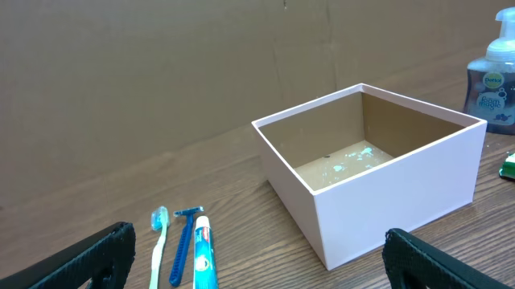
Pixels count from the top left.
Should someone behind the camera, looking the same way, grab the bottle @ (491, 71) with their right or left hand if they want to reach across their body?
left
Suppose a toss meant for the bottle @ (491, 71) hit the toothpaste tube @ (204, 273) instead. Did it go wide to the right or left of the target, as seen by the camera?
left
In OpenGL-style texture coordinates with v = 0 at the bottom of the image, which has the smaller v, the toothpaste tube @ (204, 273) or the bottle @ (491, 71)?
the toothpaste tube
